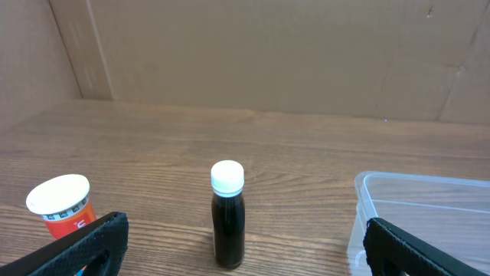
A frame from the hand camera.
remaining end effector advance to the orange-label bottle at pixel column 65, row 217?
Roughly 0.060 m.
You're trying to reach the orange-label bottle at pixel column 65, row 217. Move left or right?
Left.
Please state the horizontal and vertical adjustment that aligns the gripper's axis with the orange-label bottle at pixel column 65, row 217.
Left 0.126 m and down 0.054 m.
